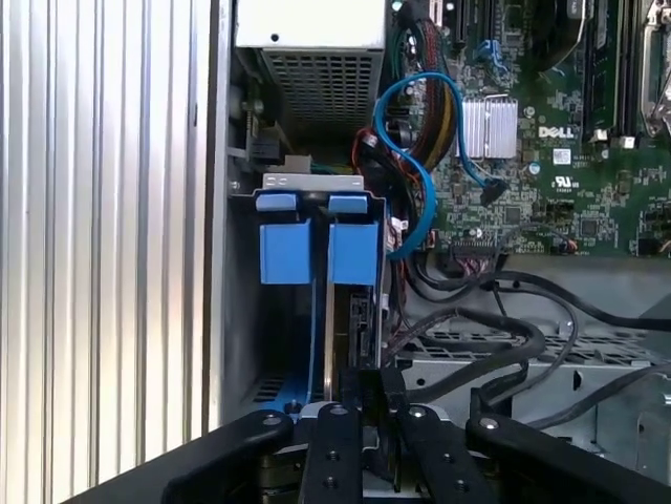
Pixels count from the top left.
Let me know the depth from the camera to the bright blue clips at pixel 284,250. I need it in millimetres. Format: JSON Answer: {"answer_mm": 181}
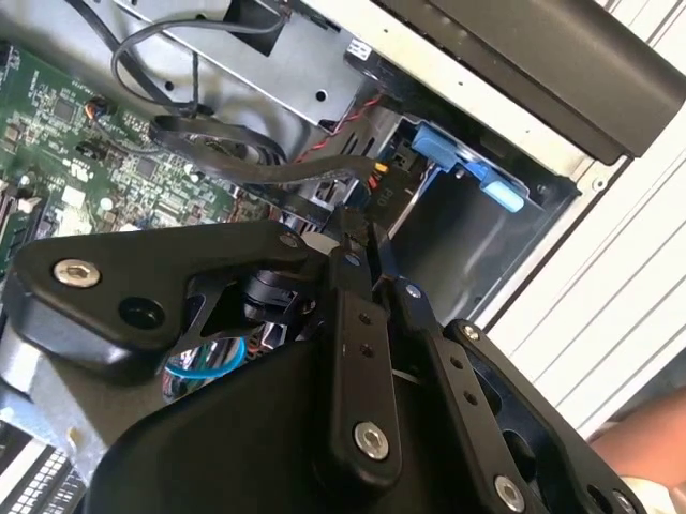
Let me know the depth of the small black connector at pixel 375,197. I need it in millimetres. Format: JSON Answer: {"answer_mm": 155}
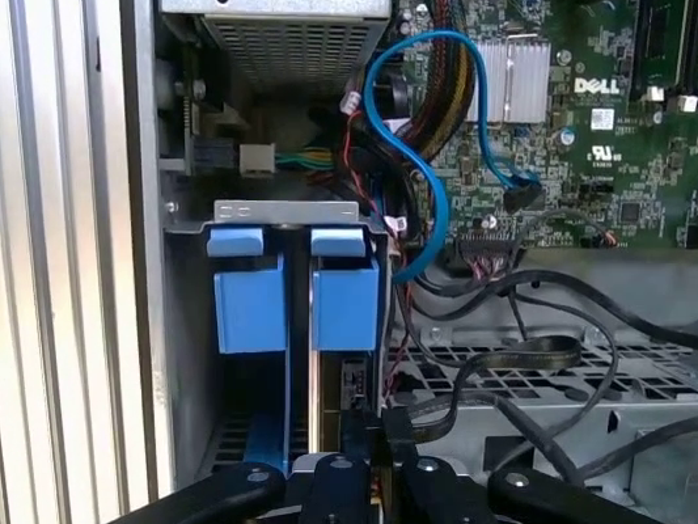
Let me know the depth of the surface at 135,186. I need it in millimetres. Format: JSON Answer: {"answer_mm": 142}
